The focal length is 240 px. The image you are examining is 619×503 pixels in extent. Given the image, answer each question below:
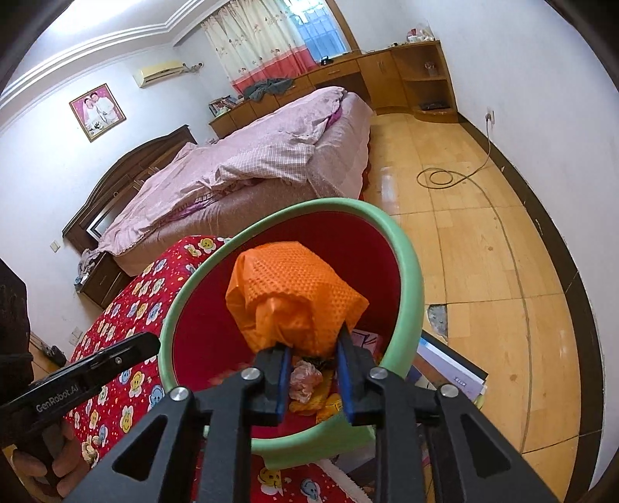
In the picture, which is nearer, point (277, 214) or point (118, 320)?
point (277, 214)

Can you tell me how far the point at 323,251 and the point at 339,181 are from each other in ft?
2.028

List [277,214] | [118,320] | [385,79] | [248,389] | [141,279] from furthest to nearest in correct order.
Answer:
1. [385,79]
2. [141,279]
3. [118,320]
4. [277,214]
5. [248,389]

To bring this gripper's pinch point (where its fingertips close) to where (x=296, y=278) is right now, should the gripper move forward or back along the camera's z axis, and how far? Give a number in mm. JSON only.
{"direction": "back", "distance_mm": 21}

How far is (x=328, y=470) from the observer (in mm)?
209

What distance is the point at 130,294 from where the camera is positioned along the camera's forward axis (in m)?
0.392

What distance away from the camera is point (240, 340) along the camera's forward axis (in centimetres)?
29.5

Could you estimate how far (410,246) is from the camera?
6.08 inches

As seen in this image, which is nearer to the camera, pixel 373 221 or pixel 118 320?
pixel 373 221

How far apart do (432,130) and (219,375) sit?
2.187 m

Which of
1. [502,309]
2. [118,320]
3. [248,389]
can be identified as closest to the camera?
[248,389]

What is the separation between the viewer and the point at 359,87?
7.138 feet

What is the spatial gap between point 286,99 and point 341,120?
202.2 centimetres

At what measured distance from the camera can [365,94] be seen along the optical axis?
2.226 m

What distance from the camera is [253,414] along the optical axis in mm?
66

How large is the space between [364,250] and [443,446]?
0.200 m

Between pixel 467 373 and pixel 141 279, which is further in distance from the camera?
pixel 141 279

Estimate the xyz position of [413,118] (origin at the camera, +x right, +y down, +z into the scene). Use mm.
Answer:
(1052, -1538, 1904)

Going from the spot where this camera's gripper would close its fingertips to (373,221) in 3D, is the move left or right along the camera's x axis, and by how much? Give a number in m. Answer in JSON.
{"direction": "right", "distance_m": 0.050}

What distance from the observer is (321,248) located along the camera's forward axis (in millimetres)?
274

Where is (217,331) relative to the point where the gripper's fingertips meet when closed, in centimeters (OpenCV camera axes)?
(-11.5, 4.0, 13.8)

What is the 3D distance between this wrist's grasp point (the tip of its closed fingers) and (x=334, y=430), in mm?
58

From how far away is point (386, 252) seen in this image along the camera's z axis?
189 mm

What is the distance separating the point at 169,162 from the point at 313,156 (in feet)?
8.009

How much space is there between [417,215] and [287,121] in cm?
78.0

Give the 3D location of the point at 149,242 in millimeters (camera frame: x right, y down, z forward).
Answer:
(-915, -151, 1117)

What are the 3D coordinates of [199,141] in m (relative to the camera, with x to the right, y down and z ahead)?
(-1.581, -1.805, 2.750)
